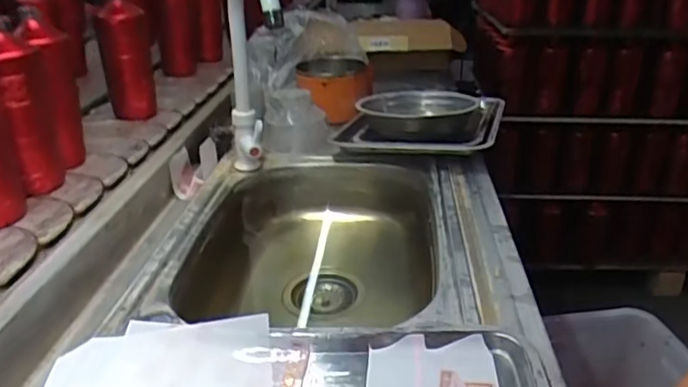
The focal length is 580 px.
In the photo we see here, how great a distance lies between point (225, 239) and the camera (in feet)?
2.980

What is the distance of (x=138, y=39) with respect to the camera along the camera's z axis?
1.017m

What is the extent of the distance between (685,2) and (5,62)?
1631 mm

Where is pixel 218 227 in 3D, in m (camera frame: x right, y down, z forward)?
(-0.186, 0.050, 0.888)

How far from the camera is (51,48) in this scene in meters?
0.779

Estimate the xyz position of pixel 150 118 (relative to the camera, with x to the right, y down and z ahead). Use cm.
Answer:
(-33.4, -13.0, 104.2)

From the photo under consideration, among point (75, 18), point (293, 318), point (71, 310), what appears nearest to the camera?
point (71, 310)

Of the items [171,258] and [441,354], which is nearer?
[441,354]

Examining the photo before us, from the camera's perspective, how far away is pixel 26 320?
0.534m

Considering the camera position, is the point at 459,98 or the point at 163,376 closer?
the point at 163,376

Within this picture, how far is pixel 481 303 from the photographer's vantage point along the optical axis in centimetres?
55.7

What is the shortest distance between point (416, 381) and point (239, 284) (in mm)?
525

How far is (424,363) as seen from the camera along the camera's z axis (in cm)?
48.9

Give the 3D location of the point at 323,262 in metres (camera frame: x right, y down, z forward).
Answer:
(-0.027, 0.092, 0.787)

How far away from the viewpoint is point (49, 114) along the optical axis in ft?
2.553

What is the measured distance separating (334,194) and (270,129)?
147mm

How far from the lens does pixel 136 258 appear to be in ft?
2.432

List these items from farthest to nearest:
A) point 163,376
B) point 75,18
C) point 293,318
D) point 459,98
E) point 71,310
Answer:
point 75,18 > point 459,98 > point 293,318 > point 71,310 > point 163,376

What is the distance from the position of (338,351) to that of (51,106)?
0.523 m

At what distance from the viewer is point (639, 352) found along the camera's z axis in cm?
116.2

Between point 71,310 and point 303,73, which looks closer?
point 71,310

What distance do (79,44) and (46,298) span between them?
0.843 m

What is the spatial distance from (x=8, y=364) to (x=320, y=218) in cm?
41.4
